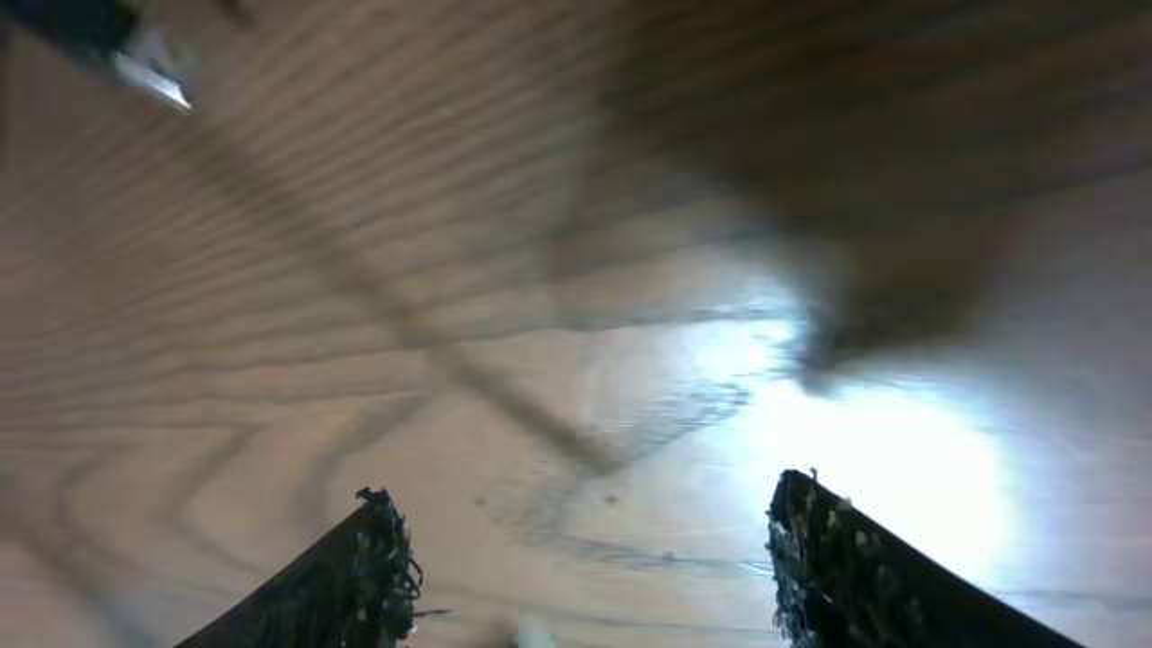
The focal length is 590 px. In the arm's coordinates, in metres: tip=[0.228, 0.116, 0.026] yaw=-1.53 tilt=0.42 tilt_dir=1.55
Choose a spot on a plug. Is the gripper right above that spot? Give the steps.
Plug: at (146, 72)
Going straight down, the gripper lands at: (646, 413)
Offset right in the picture ≈ -0.135 m
Offset up in the picture ≈ 0.069 m
Picture right, in the arm's axes = (cos(yaw), sin(yaw)) = (cos(-1.53), sin(-1.53)) = (0.041, -0.999)
Picture up, in the arm's axes = (-sin(yaw), cos(yaw)) = (0.999, 0.041)
Move = offset right × picture right + offset up × picture up = -0.135 × (0.041, -0.999) + 0.069 × (0.999, 0.041) = (0.063, 0.138) m
Goal = tip + move = (0.228, 0.116) + (0.063, 0.138) = (0.291, 0.254) m
Length of the move = √(0.063² + 0.138²) = 0.152 m
Lined up (within 0.02 m)? 0.152 ≥ 0.02, so no
